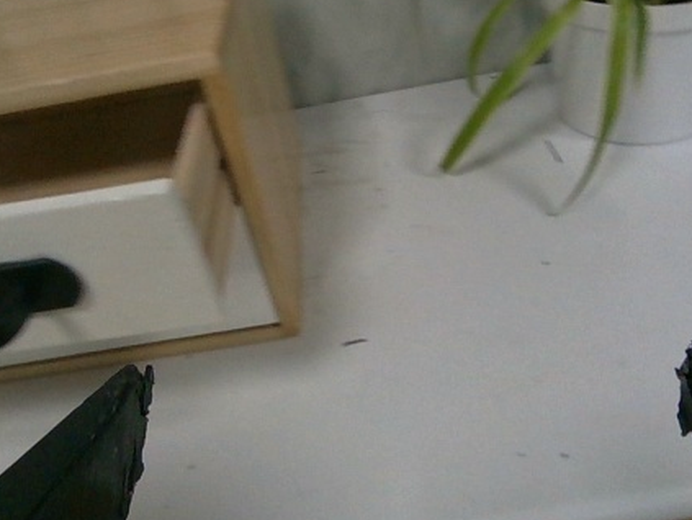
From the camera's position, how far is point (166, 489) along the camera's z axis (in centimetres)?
40.8

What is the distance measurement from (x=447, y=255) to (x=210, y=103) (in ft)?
0.85

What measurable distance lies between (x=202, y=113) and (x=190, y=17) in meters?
0.08

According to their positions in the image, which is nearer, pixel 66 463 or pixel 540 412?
pixel 66 463

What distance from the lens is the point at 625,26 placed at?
0.48m

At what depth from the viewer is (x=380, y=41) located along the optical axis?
0.70 m

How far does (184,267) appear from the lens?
0.29 metres

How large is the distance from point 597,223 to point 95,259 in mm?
405

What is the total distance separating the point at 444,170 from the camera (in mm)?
615

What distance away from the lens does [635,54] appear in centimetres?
48.0

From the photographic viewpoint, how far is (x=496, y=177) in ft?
1.96

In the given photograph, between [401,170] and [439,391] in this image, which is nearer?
[439,391]

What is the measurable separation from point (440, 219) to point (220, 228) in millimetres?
274

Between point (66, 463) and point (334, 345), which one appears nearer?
point (66, 463)

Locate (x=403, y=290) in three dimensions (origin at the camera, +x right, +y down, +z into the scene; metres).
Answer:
(0.044, 0.023, 0.511)

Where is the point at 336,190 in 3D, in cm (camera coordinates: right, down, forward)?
(-1.0, -6.7, 61.8)

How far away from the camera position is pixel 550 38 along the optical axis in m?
0.52

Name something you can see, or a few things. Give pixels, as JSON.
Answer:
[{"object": "potted plant", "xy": [643, 49]}]
